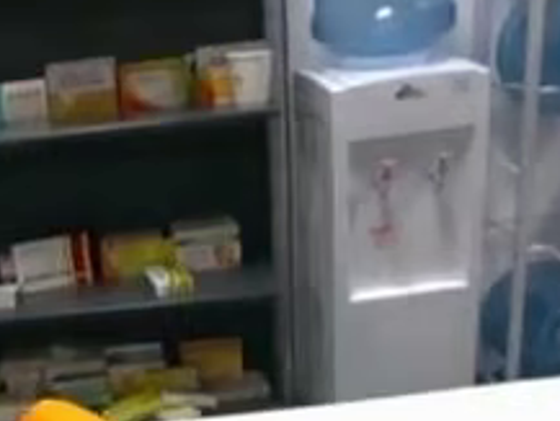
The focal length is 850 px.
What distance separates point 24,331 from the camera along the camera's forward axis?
79.17 inches

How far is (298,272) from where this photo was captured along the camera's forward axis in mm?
1986

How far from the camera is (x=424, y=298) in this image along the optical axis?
1.813 m

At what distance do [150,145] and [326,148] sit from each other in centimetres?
46.3

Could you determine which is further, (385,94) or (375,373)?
(375,373)

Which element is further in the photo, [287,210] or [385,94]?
[287,210]

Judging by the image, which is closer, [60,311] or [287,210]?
[60,311]

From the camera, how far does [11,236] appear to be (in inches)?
77.43

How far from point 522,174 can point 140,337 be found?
92.3 centimetres

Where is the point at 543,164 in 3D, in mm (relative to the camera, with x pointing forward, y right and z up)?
(2194, 593, 98)

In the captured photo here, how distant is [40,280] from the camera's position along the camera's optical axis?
187.6 cm

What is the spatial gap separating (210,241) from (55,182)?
390mm

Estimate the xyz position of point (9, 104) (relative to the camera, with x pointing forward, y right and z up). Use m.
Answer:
(1.796, -0.584, 0.233)

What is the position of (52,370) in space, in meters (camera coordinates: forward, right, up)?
(1.951, -0.539, -0.378)

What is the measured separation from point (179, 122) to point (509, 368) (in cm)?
91.1

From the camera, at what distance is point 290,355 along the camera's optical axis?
206.5cm

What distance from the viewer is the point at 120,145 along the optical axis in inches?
77.31

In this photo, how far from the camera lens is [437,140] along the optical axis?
1.727 meters

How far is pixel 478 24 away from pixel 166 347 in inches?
39.75

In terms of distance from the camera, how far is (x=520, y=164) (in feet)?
6.263

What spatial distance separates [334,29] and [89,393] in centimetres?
96.9
